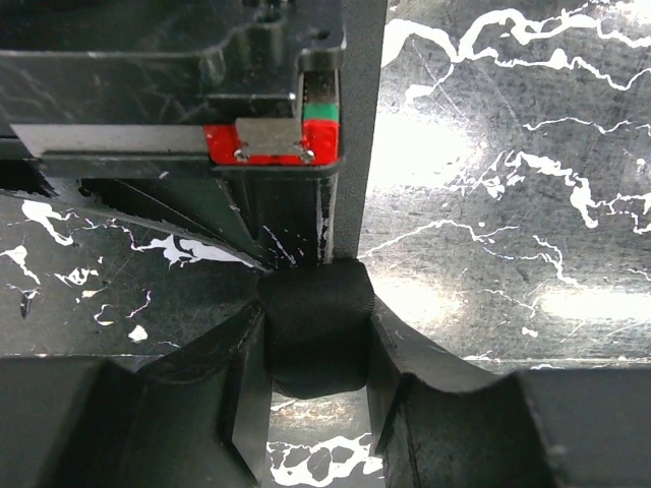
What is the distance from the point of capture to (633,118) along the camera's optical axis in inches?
6.41

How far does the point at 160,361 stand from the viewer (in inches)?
3.15

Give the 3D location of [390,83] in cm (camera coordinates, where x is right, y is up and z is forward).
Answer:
(2.3, 6.0, 14.4)

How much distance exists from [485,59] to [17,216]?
0.18 meters

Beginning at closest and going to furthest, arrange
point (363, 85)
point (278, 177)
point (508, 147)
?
point (278, 177) < point (363, 85) < point (508, 147)

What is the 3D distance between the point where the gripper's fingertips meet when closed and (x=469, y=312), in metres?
0.07

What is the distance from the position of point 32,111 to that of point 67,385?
0.04 metres

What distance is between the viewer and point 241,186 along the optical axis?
0.299 ft

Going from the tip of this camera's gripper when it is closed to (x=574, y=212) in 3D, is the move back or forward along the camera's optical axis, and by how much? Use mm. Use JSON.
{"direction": "forward", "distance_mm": 19}

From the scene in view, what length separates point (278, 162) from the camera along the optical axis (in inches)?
2.39

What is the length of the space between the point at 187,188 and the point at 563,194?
15.0 centimetres

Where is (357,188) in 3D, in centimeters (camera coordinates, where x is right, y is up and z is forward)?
(1.1, 2.1, 14.3)

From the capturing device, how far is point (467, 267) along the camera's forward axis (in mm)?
166

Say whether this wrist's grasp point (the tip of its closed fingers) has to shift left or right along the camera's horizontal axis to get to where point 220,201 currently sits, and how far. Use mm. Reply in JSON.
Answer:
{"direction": "left", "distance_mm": 27}

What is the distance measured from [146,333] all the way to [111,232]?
0.133 ft

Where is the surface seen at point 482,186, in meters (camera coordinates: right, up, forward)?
(0.063, 0.025, 0.159)

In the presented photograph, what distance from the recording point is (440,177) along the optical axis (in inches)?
6.12

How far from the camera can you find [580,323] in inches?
7.15

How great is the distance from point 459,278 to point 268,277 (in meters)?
0.08

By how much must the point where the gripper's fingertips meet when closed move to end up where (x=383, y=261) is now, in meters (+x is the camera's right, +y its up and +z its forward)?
(0.025, 0.014, 0.010)

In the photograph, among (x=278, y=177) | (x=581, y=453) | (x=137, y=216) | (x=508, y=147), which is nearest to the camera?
(x=581, y=453)

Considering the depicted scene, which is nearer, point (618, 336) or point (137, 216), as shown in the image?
point (137, 216)

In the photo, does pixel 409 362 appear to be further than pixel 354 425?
No

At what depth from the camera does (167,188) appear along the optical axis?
102mm

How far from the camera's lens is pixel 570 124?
0.16 meters

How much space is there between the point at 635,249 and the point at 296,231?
16.1 cm

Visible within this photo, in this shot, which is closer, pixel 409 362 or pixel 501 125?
pixel 409 362
